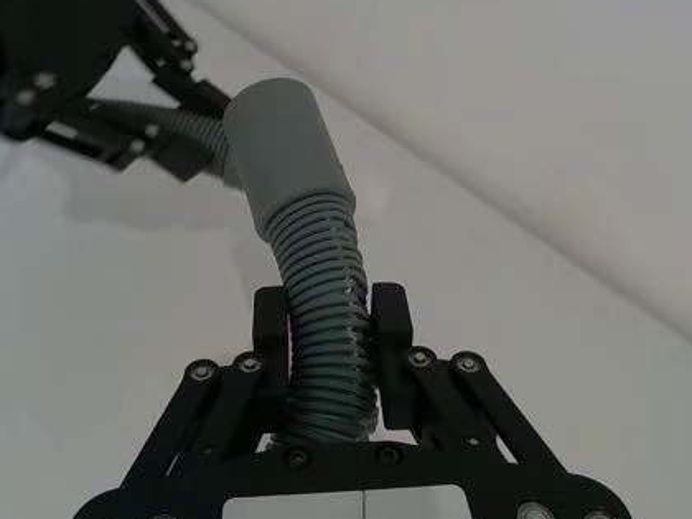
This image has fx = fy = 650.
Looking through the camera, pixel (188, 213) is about 0.328 meters away.
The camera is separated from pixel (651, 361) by 0.322 meters.
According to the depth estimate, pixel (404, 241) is 0.344 meters from the camera.
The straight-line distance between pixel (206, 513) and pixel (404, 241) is 0.246 meters.
